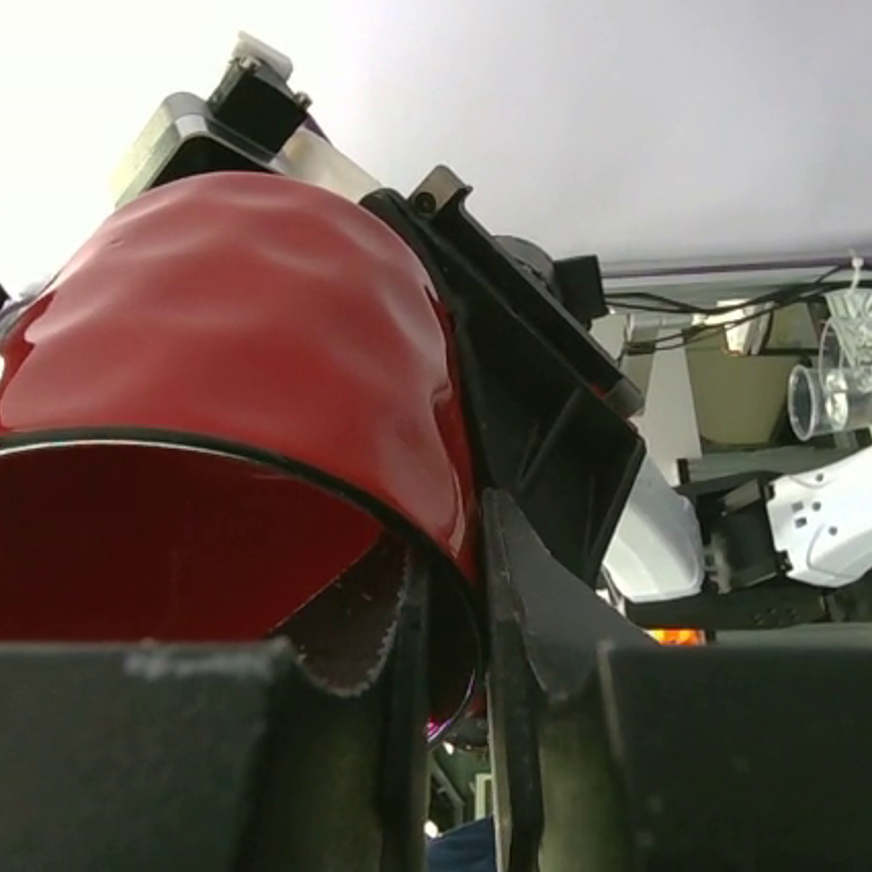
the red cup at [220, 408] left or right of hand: left
